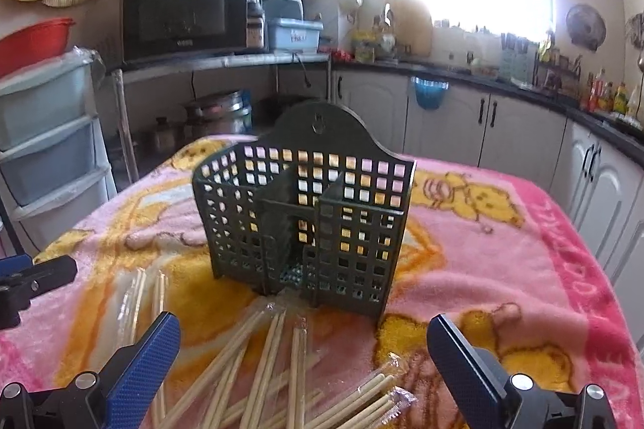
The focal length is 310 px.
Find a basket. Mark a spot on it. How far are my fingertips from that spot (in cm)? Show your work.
Where the fingertips would meet: pixel (306, 317), depth ~ 12.9 cm
Basket: pixel (305, 208), depth ~ 21.8 cm
Forward = object depth - fingertip depth = 21.8 - 12.9 = 8.9 cm
Right of the fingertips ~ 0.0 cm
Down from the fingertips ~ -5.4 cm
Straight-line distance = sqrt(forward**2 + right**2 + down**2) = sqrt(8.9**2 + 0.0**2 + (-5.4)**2) = 10.4 cm
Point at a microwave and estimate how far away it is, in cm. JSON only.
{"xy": [148, 13], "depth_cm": 59.2}
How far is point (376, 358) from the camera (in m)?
0.217
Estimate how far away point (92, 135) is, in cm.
65.3
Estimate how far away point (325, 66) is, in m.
1.449
